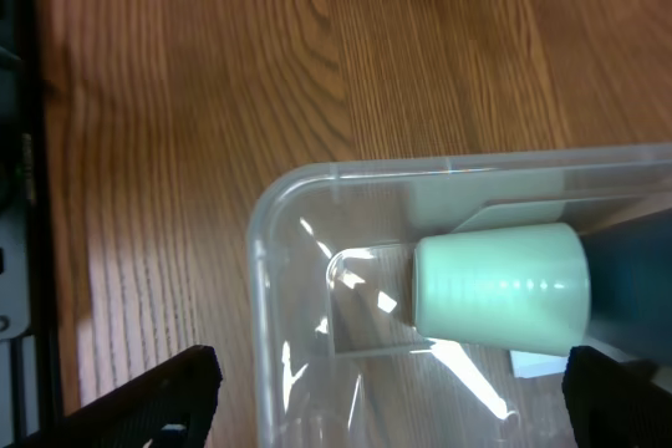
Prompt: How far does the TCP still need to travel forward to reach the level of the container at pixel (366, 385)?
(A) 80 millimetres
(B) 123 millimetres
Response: B

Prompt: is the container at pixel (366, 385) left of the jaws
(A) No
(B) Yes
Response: B

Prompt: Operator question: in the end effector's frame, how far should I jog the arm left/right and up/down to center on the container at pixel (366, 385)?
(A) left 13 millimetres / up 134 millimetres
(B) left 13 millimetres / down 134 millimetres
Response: B

